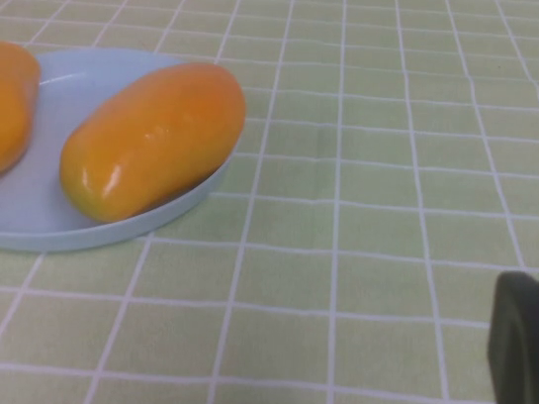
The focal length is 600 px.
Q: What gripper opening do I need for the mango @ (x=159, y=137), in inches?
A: 2.6 inches.
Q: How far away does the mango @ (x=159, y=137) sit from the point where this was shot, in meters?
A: 0.315 meters.
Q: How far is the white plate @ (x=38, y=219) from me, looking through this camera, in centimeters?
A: 32.3 centimeters.
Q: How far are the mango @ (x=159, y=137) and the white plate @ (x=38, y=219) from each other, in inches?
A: 3.1 inches.
